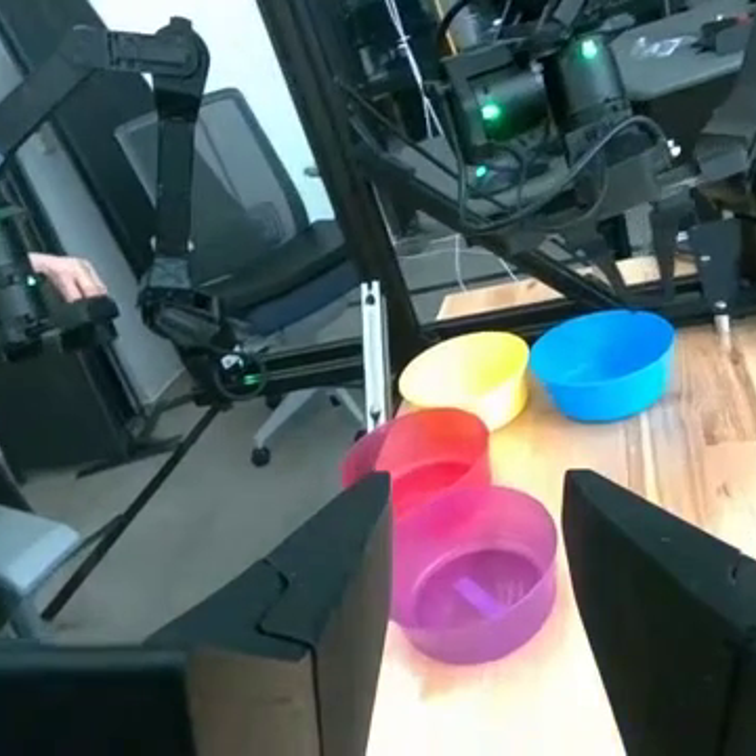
> In the real world, how wide is the blue bowl at column 603, row 355?
a. 6.7 centimetres b. 11.5 centimetres c. 3.9 centimetres
b
> Estimate the real-world distance between the yellow bowl at column 467, row 374 and the blue bowl at column 603, row 355.
a. 12.6 centimetres b. 19.9 centimetres
a
